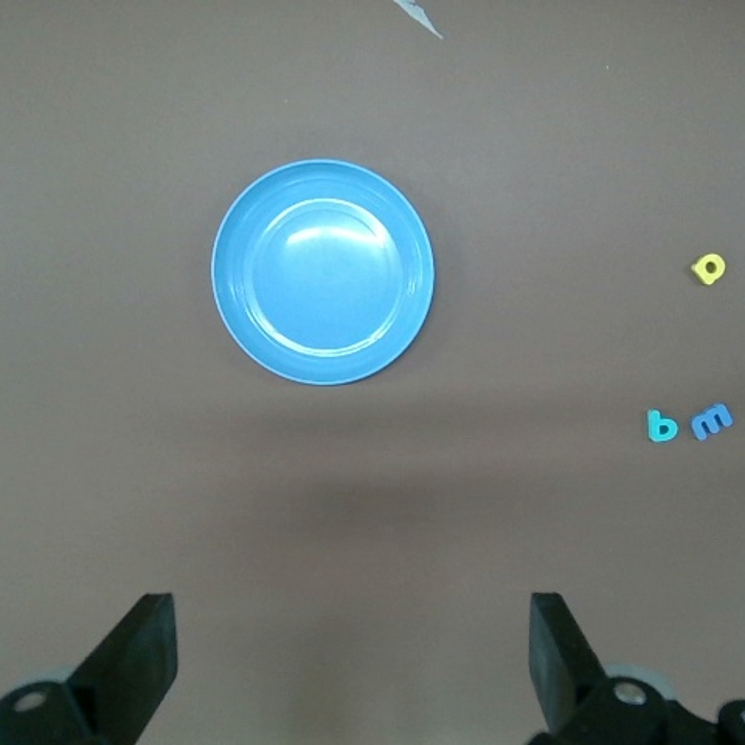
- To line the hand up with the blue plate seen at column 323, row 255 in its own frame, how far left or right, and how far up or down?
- 54 millimetres left / 141 millimetres up.
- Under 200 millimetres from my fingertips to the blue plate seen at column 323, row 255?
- No.
